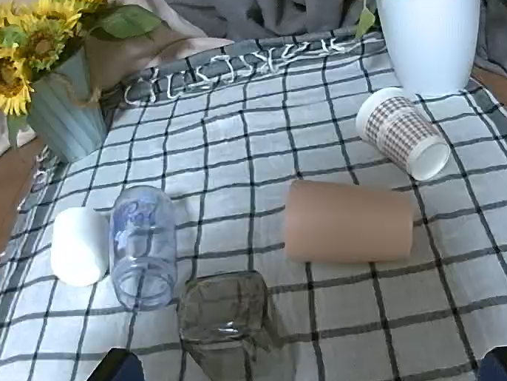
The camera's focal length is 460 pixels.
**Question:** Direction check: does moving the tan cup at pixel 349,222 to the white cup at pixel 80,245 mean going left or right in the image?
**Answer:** Left

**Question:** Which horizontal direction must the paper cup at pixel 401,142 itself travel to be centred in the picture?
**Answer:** Left

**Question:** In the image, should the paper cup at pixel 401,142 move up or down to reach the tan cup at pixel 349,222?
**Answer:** Down

